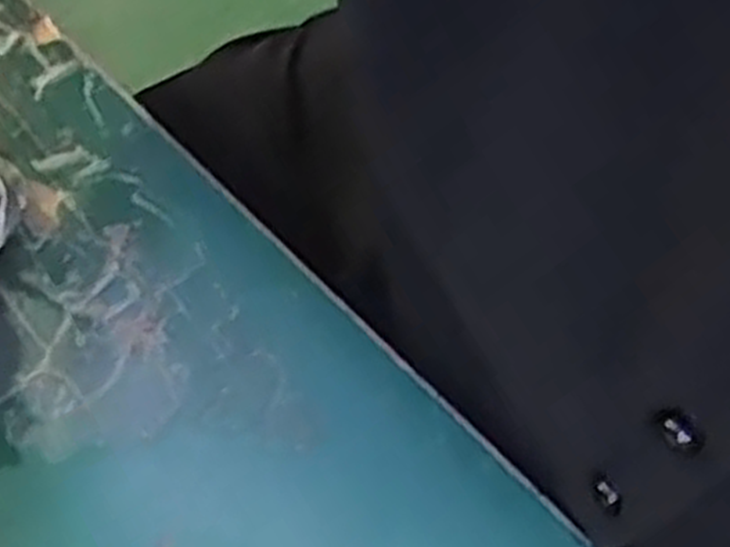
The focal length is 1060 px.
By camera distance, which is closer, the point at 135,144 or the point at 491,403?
the point at 491,403

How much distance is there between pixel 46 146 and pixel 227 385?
0.107 metres

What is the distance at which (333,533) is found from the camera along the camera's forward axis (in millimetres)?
326

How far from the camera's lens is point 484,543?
324 mm

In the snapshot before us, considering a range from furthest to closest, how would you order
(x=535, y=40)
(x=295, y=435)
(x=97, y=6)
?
(x=97, y=6)
(x=295, y=435)
(x=535, y=40)

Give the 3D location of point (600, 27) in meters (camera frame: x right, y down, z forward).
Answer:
(0.048, -0.050, 0.217)

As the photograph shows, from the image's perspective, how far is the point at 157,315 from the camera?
34.4 cm

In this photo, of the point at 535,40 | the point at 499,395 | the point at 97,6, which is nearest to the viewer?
the point at 535,40

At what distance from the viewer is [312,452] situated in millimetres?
332

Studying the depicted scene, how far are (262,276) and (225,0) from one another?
23.0cm

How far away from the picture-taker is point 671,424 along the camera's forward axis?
245 millimetres

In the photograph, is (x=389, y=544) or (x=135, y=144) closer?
(x=389, y=544)

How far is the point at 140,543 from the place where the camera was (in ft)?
1.062

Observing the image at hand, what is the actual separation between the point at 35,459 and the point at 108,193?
0.091m

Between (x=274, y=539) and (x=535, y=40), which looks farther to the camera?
(x=274, y=539)

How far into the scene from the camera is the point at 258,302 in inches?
13.57

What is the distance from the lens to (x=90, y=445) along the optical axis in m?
0.333

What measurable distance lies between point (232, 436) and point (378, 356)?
0.053 m

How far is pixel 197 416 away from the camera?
0.335 meters

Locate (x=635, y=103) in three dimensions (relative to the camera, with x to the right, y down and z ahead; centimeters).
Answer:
(5.6, -3.5, 22.0)

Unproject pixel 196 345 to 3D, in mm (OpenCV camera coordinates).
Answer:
(-54, 23, 341)

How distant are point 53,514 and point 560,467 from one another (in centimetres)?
15.5

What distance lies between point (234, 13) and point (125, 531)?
0.299 metres
